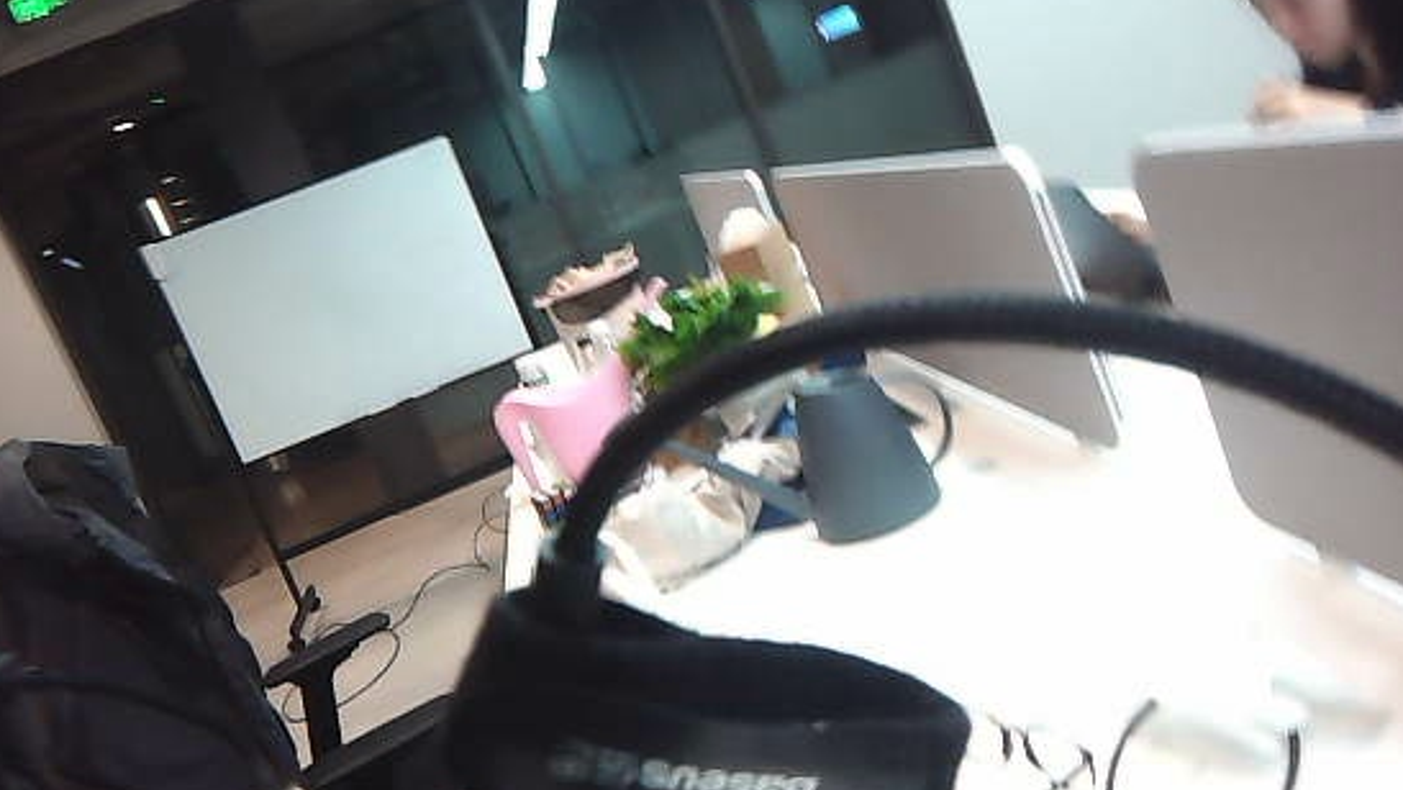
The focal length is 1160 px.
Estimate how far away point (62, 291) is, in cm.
543.3
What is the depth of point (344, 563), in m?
5.143
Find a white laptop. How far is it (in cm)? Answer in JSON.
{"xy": [1309, 239], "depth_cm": 74.6}
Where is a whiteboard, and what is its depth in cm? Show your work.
Position in the image: (339, 301)
Endpoints: (193, 356), (489, 239)
Size in the image = √((489 - 193)² + (356 - 239)²) = 318 px
Real size ≈ 119.6 cm
Distance = focal length · real size / size in the image = 1160 · 119.6 / 318 = 436.3 cm
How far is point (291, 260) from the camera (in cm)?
443.4
